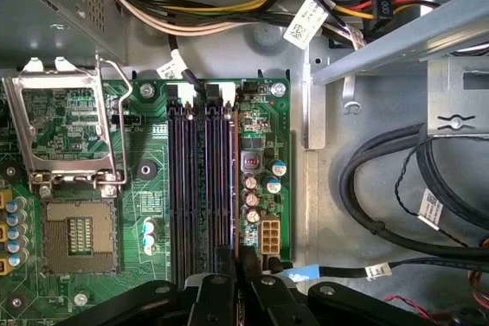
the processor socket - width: 4 cm.
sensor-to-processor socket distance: 19 cm.
